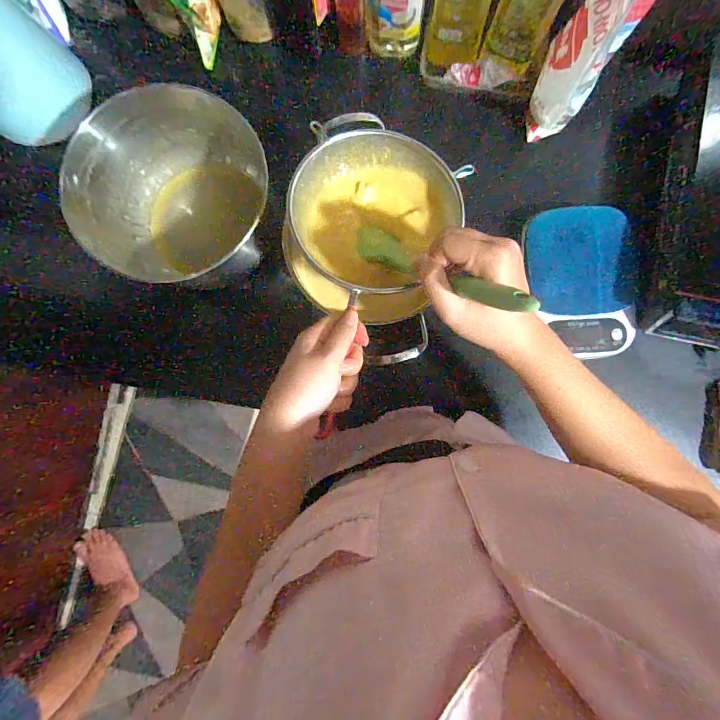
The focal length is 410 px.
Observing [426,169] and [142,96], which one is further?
[142,96]

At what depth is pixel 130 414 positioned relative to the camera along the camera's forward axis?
1392 millimetres

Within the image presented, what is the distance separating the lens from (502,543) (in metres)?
0.23

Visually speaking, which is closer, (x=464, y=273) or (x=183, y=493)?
(x=464, y=273)

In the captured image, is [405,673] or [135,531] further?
[135,531]

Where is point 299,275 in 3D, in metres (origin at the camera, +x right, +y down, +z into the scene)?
(-0.073, -0.107, 0.494)

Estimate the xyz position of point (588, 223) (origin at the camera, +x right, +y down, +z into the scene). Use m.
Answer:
(0.314, -0.189, 0.528)

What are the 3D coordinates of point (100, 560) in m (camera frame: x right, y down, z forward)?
(-0.796, 0.604, 1.363)

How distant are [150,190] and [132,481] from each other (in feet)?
3.87

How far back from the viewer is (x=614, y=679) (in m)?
0.18

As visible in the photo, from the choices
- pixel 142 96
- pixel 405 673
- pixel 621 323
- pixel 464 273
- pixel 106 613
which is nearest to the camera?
pixel 405 673

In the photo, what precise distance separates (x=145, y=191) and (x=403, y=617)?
58.5 cm

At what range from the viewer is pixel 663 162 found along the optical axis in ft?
1.58

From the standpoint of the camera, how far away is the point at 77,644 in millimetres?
1149

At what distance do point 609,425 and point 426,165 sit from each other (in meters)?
0.31

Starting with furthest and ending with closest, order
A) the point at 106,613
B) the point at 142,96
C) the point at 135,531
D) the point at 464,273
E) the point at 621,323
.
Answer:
the point at 135,531 → the point at 106,613 → the point at 621,323 → the point at 142,96 → the point at 464,273

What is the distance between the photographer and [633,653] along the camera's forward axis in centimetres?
18.0

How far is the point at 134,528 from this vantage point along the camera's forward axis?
4.695ft

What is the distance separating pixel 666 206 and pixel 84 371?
1.08 meters

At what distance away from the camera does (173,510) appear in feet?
4.71

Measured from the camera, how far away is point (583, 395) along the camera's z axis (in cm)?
33.2

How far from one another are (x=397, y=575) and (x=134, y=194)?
1.847 feet

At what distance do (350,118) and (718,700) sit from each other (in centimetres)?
55.8
